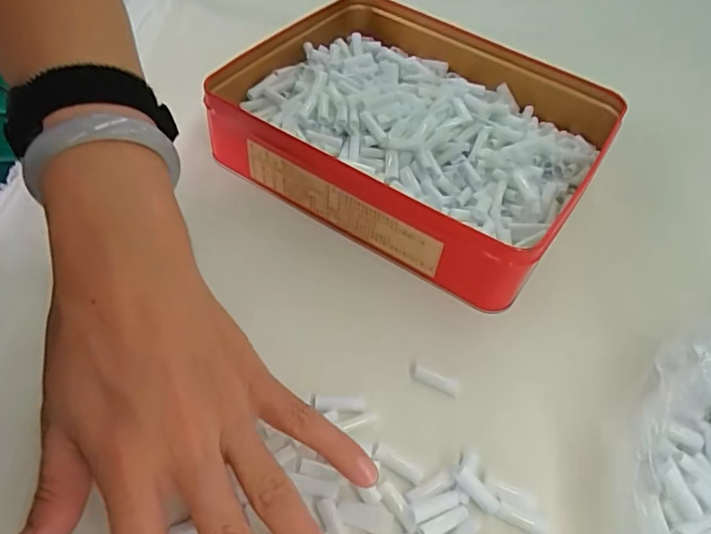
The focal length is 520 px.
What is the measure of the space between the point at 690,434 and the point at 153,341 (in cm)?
26.5

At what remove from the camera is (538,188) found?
1.122ft

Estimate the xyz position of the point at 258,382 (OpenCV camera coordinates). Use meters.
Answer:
(-0.043, 0.052, 0.233)

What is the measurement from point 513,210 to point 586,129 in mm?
131

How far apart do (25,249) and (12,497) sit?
5.61 inches

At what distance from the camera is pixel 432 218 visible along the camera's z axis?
0.294 metres

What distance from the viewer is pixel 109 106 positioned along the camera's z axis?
0.791 ft

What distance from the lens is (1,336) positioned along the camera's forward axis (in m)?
0.286

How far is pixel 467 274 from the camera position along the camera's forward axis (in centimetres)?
30.7

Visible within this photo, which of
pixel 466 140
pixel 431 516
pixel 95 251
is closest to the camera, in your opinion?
pixel 95 251

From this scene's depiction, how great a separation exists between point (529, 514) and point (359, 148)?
0.834 feet

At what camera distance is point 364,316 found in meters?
0.367

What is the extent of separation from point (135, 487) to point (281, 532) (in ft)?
0.186

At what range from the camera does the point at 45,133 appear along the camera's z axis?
0.756 ft

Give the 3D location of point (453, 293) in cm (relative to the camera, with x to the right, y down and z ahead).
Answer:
(6.1, 1.7, 32.6)

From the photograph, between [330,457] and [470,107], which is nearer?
[330,457]

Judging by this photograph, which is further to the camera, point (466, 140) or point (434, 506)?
point (466, 140)

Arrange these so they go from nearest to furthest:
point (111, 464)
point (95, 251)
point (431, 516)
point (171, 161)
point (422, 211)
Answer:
1. point (111, 464)
2. point (95, 251)
3. point (431, 516)
4. point (171, 161)
5. point (422, 211)

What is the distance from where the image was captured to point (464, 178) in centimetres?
35.4

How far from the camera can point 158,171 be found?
9.66 inches

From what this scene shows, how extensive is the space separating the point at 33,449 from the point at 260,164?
8.30 inches

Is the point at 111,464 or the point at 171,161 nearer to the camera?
the point at 111,464

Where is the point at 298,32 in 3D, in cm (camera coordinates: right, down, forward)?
(-4.3, -17.8, 40.6)
